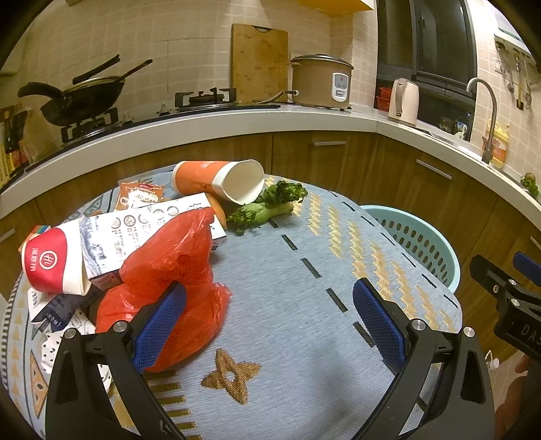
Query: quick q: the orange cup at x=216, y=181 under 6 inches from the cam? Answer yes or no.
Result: no
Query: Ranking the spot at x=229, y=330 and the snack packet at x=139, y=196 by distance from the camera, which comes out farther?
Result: the snack packet at x=139, y=196
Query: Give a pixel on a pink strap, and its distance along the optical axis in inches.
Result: I'd need a view that shows the pink strap, and this one doesn't.
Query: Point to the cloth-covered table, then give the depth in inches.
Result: x=304, y=305, 6.4 inches
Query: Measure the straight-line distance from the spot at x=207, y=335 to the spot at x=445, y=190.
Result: 29.0 inches
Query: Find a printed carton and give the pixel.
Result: x=142, y=233
